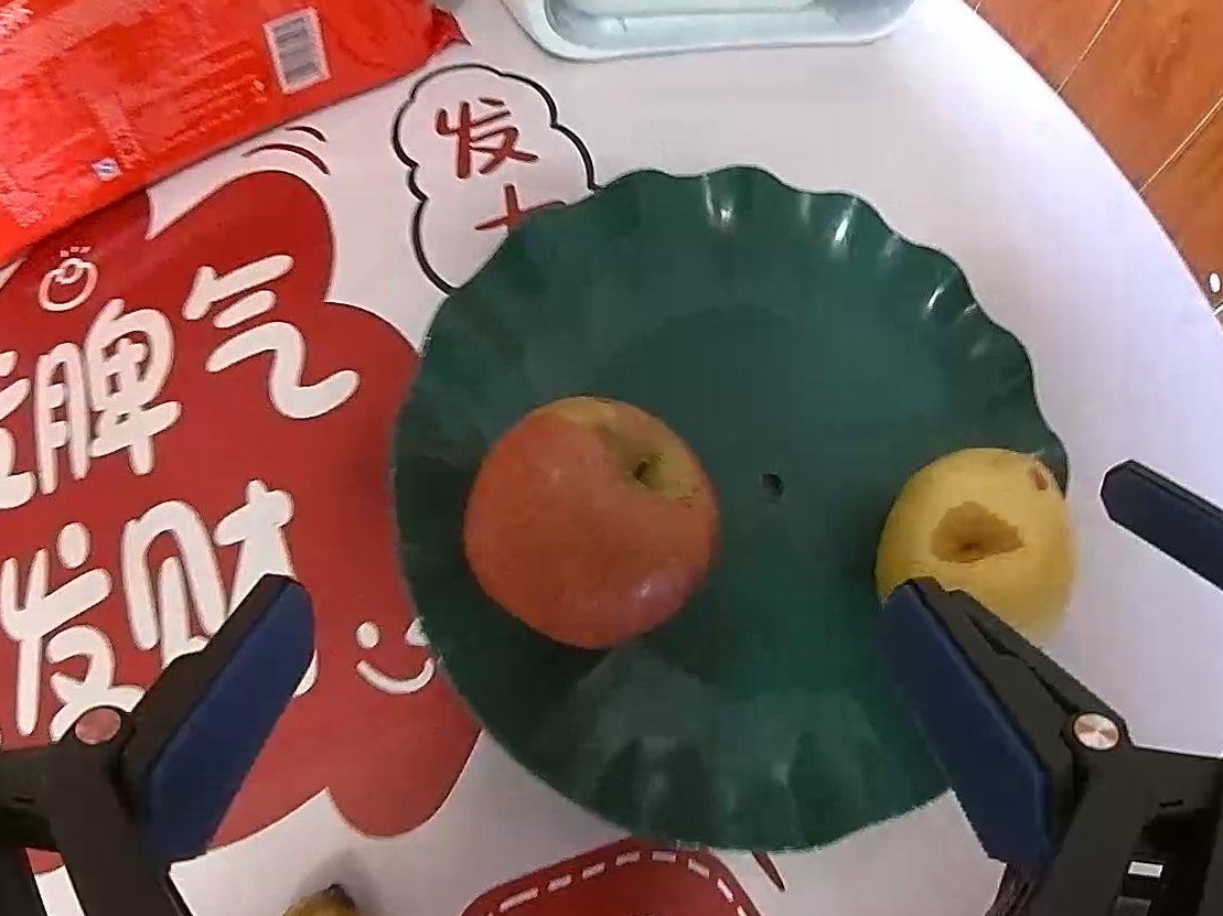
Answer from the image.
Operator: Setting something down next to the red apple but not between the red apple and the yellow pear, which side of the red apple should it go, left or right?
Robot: left
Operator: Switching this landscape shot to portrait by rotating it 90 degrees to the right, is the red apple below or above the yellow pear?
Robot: above
